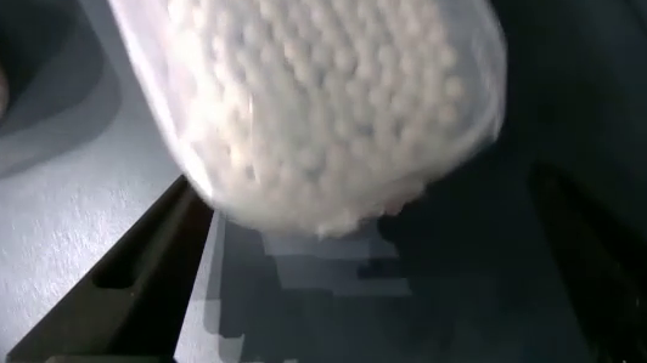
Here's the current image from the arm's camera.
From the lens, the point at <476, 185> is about 0.145 meters away.
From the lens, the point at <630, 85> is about 0.154 meters away.
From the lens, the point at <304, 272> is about 0.141 meters away.
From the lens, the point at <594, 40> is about 0.155 meters away.
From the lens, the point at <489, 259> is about 0.143 meters away.
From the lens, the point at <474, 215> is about 0.144 meters away.
